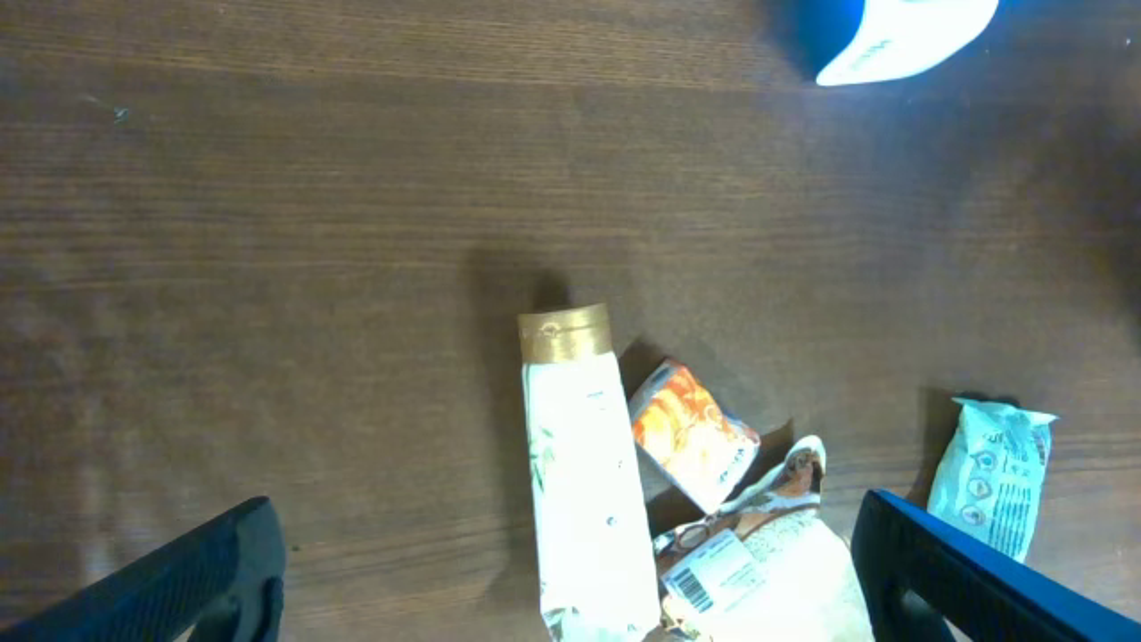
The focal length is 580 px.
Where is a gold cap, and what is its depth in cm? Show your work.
Location: (564, 336)
Opposite edges: (520, 341), (608, 328)
Apparent size = √((608 - 520)² + (341 - 328)²) = 89 px
Real size ≈ 4.5 cm
Distance = focal length × real size / apparent size = 580 × 4.5 / 89 = 29.3 cm
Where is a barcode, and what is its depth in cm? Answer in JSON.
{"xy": [687, 582], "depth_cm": 32.1}
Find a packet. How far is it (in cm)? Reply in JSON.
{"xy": [985, 500], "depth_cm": 37.3}
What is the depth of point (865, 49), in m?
0.323
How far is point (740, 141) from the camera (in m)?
0.357
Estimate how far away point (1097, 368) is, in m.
0.430
